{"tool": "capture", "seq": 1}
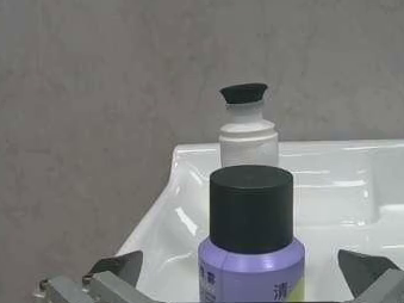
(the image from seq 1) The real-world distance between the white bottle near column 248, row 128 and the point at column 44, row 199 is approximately 348 mm.
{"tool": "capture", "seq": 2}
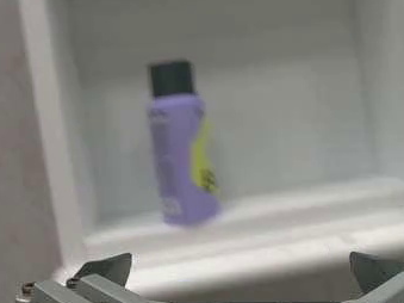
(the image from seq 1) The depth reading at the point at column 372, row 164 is 480 mm.
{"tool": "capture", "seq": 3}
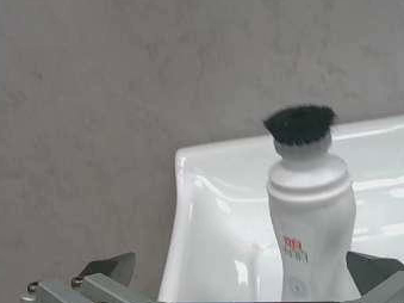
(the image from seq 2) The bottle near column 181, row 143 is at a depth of 363 mm.
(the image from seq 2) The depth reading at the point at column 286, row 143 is 458 mm.
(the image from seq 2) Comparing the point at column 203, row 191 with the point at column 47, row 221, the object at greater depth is the point at column 47, row 221.
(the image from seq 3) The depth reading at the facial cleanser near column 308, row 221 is 201 mm.
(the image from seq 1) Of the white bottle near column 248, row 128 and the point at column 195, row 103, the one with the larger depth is the point at column 195, row 103.
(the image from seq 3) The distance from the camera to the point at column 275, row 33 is 390 mm.
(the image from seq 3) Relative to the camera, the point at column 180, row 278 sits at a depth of 290 mm.
